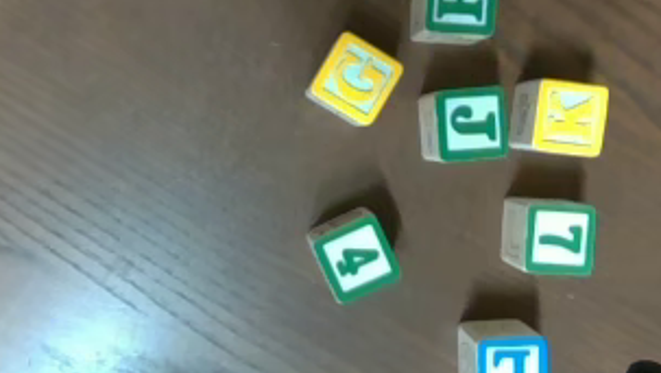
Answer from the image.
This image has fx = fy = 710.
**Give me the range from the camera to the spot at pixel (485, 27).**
About 30.3 cm

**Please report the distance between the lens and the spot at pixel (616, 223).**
About 34.8 cm

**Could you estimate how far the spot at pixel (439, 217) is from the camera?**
About 33.8 cm

